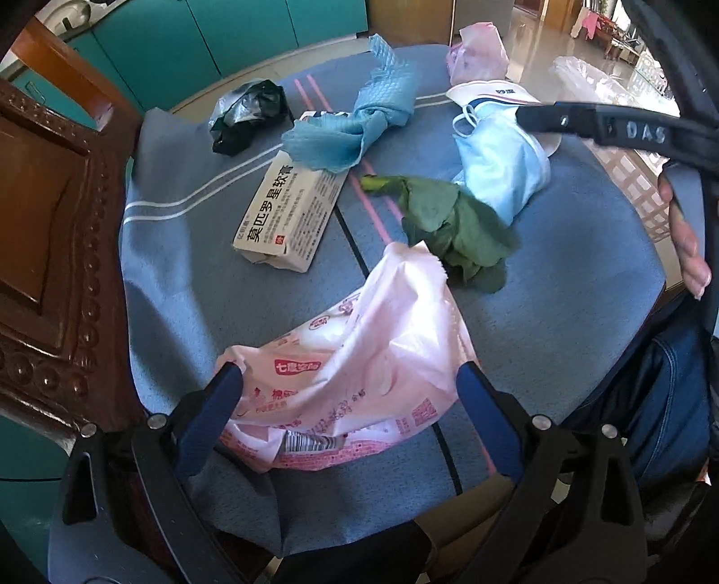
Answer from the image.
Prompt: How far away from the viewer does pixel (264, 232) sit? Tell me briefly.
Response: The camera is 153 millimeters from pixel (264, 232).

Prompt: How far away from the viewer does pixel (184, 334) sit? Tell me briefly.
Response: The camera is 163 millimeters from pixel (184, 334).

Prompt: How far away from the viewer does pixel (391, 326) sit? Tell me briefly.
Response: The camera is 109 millimeters from pixel (391, 326).

